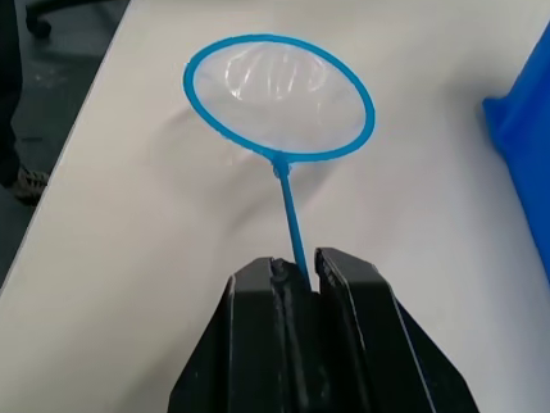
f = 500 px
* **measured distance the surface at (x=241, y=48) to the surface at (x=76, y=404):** 5.6 inches
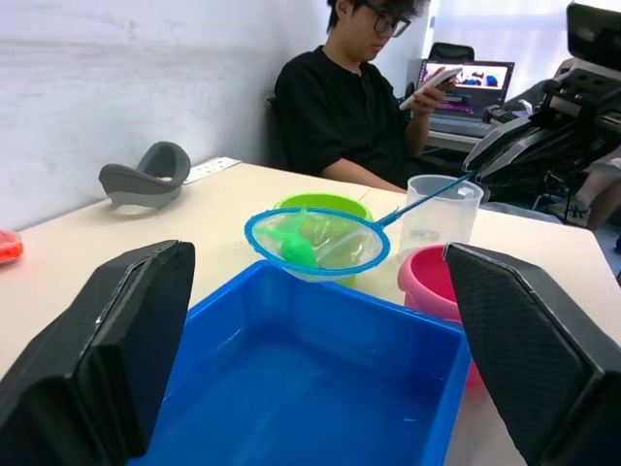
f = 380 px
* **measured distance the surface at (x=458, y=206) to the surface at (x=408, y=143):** 35.2 inches
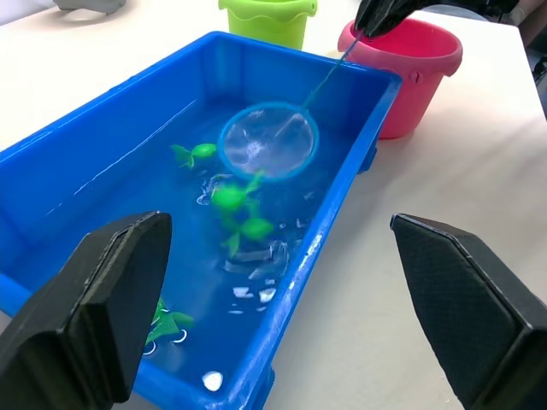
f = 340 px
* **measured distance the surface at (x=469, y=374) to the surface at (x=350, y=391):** 5.7 inches
